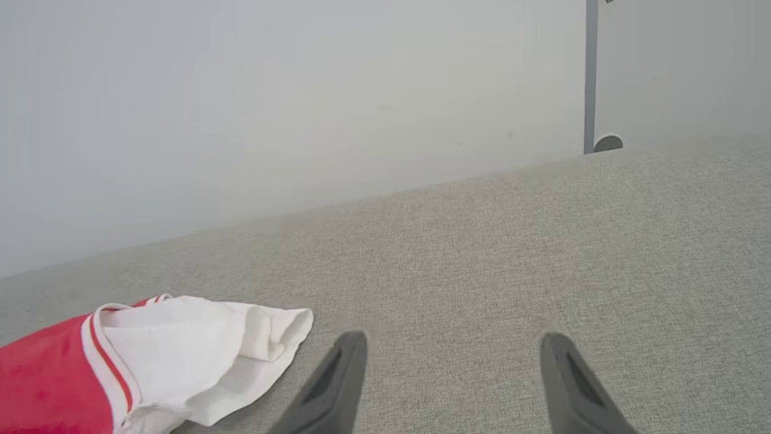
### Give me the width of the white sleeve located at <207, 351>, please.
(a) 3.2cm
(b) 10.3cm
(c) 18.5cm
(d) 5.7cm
b

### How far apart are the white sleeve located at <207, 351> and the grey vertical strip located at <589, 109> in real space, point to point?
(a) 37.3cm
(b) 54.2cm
b

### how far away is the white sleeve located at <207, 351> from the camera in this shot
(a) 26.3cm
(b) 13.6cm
a

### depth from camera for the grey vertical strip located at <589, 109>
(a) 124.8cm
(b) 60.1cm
b

